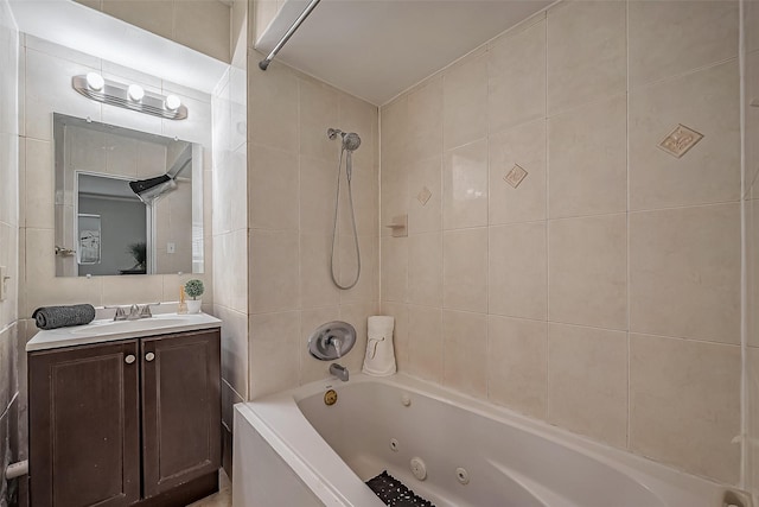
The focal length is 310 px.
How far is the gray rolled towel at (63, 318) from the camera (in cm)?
136.8
